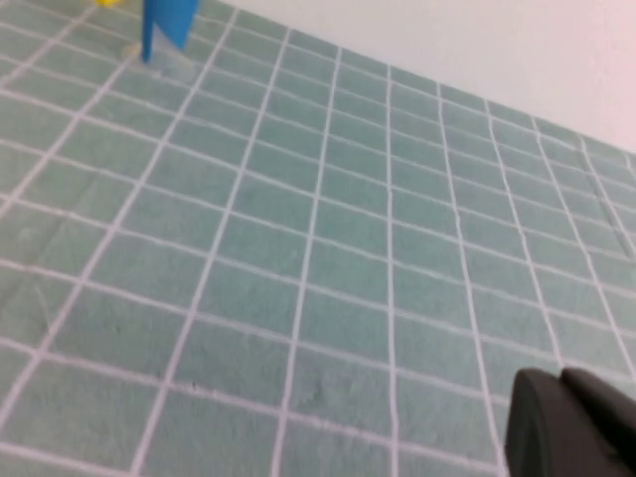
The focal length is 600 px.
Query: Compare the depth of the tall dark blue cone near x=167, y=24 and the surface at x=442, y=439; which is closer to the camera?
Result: surface at x=442, y=439
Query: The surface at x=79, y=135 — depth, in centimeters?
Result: 34.3
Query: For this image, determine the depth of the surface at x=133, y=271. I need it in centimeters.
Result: 28.1
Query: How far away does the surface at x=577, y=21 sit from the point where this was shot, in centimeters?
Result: 53.7
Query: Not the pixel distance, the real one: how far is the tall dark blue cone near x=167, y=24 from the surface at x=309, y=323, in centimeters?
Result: 23.9
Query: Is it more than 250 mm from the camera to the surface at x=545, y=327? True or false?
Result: true
